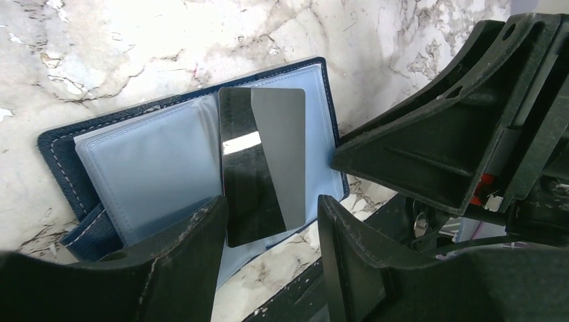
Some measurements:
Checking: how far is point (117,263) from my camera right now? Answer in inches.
Close to 2.5 inches.
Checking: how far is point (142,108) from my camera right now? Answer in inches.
Close to 5.0 inches.
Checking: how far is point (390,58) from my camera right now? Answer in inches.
Close to 9.9 inches.
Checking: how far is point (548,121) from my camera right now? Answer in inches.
Close to 5.2 inches.
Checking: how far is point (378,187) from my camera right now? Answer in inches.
Close to 10.3 inches.
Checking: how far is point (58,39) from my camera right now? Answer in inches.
Close to 4.2 inches.
